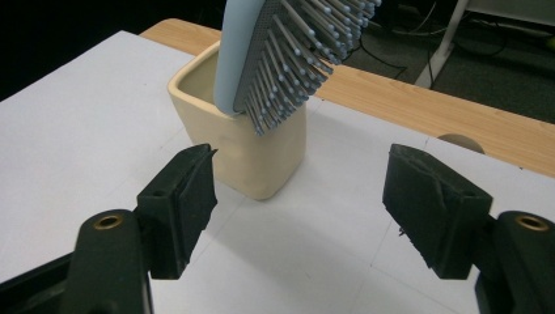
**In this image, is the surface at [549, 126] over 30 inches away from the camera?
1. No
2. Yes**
1.

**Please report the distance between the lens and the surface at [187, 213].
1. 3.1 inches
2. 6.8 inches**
1.

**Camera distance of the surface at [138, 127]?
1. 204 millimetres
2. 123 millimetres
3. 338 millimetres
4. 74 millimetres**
3.

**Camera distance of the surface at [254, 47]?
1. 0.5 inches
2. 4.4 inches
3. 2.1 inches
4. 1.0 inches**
2.

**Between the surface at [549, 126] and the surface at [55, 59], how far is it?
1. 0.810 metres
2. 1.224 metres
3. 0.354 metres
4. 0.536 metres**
2.

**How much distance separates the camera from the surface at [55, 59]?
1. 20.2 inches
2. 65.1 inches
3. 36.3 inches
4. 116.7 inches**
3.

